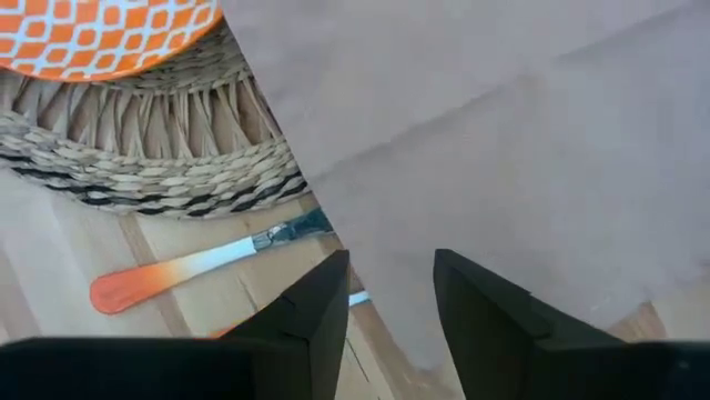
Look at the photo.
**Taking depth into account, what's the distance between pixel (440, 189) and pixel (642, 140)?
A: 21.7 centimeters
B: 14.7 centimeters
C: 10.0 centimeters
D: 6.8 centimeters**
C

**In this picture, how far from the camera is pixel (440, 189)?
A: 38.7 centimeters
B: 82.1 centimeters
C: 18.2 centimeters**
C

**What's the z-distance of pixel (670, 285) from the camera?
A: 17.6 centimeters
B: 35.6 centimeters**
A

